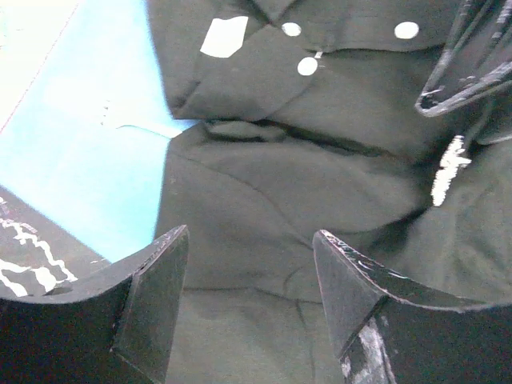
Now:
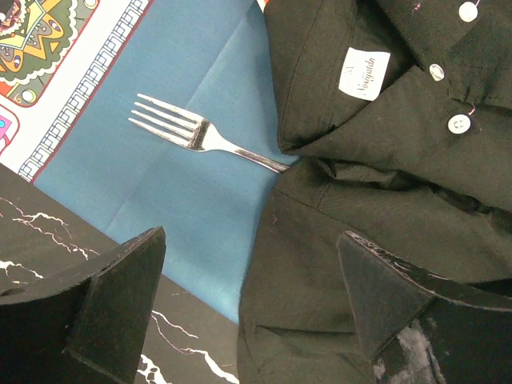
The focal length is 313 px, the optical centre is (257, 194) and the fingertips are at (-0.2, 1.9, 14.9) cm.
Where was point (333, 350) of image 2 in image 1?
[233, 305]
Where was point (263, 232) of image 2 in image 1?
[165, 195]
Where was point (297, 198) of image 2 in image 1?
[191, 159]
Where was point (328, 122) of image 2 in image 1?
[194, 79]
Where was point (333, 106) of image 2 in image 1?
[197, 65]
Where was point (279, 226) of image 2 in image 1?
[178, 187]
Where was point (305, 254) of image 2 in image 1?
[203, 212]
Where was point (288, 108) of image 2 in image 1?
[168, 74]
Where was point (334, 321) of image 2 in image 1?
[235, 277]
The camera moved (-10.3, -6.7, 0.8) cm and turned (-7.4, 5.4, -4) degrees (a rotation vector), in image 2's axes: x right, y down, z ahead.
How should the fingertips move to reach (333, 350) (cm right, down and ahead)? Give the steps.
Same point in image 1: (233, 305)
Lens distortion: small
With the camera's turn undone = (233, 305) rotated by (7.4, -5.4, 4) degrees = (198, 259)
Disparity in x = 198 - 333 = -135 px
Pixels from centre = 198 - 257 = -59 px
Depth = (focal length * move right - pixels from centre * move ahead) / disparity = (313 * (-10.3) - (-59) * 0.8) / (-135) = (-3223.9 - (-47.2)) / (-135) = -3176.7 / (-135) = 23.5 cm
Right of the camera = (x - centre x) * depth / focal length = (333 - 257) * 23.5 / 313 = 5.7 cm
Down from the camera = (y - centre y) * depth / focal length = (350 - 194) * 23.5 / 313 = 11.7 cm
Offset = (right, down, depth) - fingertips = (5.7, 11.7, 23.5) - (-0.2, 1.9, 14.9) = (5.9, 9.8, 8.6) cm
If I closed now, would that point be between the fingertips? no
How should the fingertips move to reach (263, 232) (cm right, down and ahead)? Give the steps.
Same point in image 1: (165, 195)
Lens distortion: small
With the camera's turn undone = (165, 195) rotated by (7.4, -5.4, 4) degrees = (132, 146)
Disparity in x = 132 - 263 = -131 px
Pixels from centre = 132 - 257 = -125 px
Depth = (focal length * move right - pixels from centre * move ahead) / disparity = (313 * (-10.3) - (-125) * 0.8) / (-131) = (-3223.9 - (-100)) / (-131) = -3123.9 / (-131) = 23.8 cm
Right of the camera = (x - centre x) * depth / focal length = (263 - 257) * 23.8 / 313 = 0.5 cm
Down from the camera = (y - centre y) * depth / focal length = (232 - 194) * 23.8 / 313 = 2.9 cm
Offset = (right, down, depth) - fingertips = (0.5, 2.9, 23.8) - (-0.2, 1.9, 14.9) = (0.7, 1.0, 8.9) cm
If I closed now, would that point be between the fingertips? no
